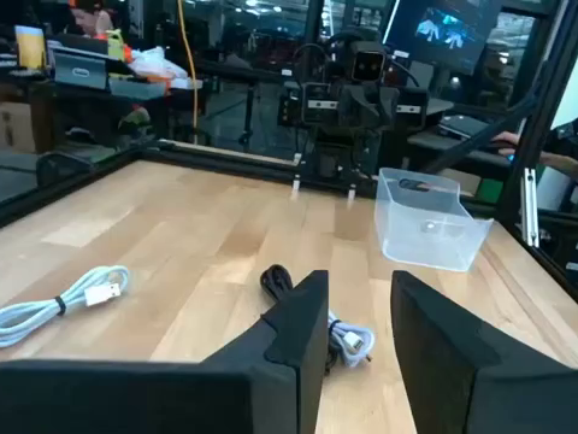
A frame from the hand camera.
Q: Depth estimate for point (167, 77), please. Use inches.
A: 92.1 inches
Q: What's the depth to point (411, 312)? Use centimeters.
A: 8.3 centimeters
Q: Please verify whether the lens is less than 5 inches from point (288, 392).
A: Yep
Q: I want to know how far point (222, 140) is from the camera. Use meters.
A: 3.135 meters
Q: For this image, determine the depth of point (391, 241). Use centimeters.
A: 52.3 centimeters
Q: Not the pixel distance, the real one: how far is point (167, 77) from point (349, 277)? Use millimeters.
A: 2203 millimeters
